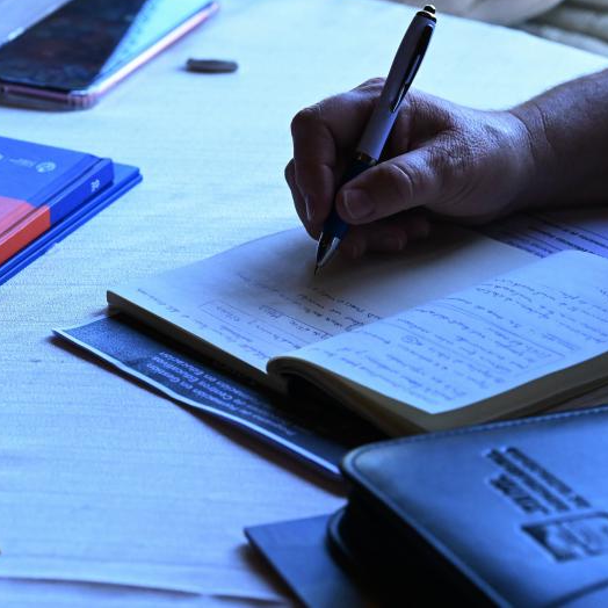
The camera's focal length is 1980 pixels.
Measured from the camera, the phone case seen at 79,95 is 979 mm away.
Measured from the camera, the smartphone seen at 88,44 is 1040 mm away.
Measured from the camera, the ballpoint pen seen at 380,121 is 822 mm away.
Measured from the camera, point 252,303 is 778 mm away.
Measured from the camera, point 382,201 is 797 mm away.
Measured from the camera, point 111,496 is 673 mm away.
The image puts point 516,454 at a depth of 639 mm.
The smartphone seen at 88,44 and point 252,303 are 307 mm apart.
